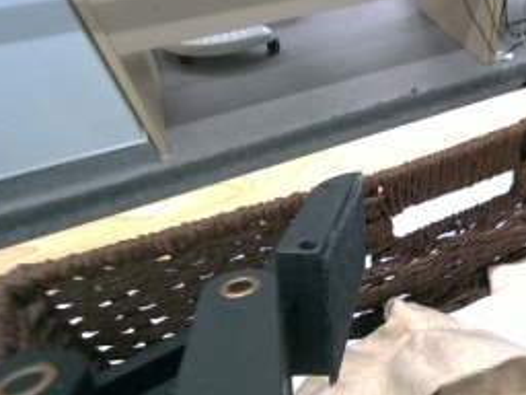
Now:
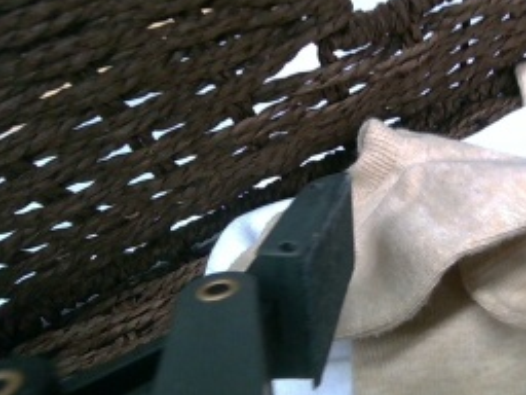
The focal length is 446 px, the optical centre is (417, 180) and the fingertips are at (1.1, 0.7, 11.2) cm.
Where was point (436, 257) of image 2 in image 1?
[427, 385]
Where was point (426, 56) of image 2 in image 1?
[432, 263]
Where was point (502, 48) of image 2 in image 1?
[479, 257]
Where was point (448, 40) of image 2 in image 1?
[445, 254]
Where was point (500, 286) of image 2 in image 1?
out of view
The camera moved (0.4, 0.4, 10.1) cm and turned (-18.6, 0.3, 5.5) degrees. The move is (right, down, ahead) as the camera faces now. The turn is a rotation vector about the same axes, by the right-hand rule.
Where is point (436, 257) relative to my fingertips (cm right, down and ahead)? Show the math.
In image 1: (427, 385)
Lens distortion: small, but the shift is too small to rely on once the turn is undone
Depth by eye ≈ 8.5 cm
Right of the camera = (x - centre x) · depth / focal length = (436 - 417) · 8.5 / 446 = 0.4 cm
Down from the camera = (y - centre y) · depth / focal length = (257 - 180) · 8.5 / 446 = 1.5 cm
From the fingertips = (right, down, depth) - fingertips = (0.4, 1.5, 8.5) - (1.1, 0.7, 11.2) = (-0.7, 0.8, -2.7) cm
Between the fingers? maybe
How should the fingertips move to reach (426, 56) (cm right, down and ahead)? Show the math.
In image 1: (432, 263)
Lens distortion: small
Without the rotation = (432, 263) rotated by (18.6, -0.3, -5.5) degrees = (430, 115)
Shift in y = 115 - 56 = 59 px
Pixels from centre = 115 - 180 = -65 px
Depth = (focal length · move down - pixels from centre · move ahead) / shift = (446 · 0.4 - (-65) · 10.1) / 59 = (178.4 - (-656.5)) / 59 = 834.9 / 59 = 14.2 cm
Right of the camera = (x - centre x) · depth / focal length = (426 - 417) · 14.2 / 446 = 0.3 cm
Down from the camera = (y - centre y) · depth / focal length = (56 - 180) · 14.2 / 446 = -3.9 cm
From the fingertips = (right, down, depth) - fingertips = (0.3, -3.9, 14.2) - (1.1, 0.7, 11.2) = (-0.8, -4.6, 3.0) cm
Between the fingers? no
